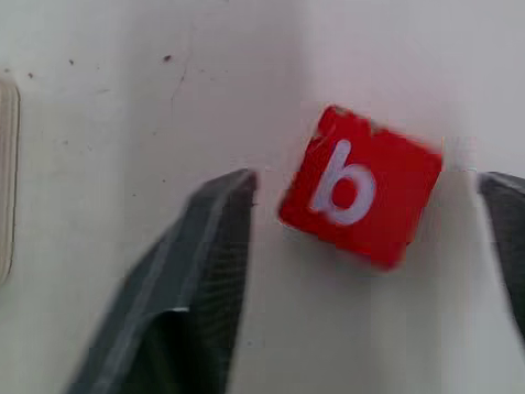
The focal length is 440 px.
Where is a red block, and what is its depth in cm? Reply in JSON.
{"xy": [364, 178], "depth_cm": 9.8}
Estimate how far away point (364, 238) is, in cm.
9.7
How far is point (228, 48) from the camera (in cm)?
11.9
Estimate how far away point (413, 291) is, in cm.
10.6
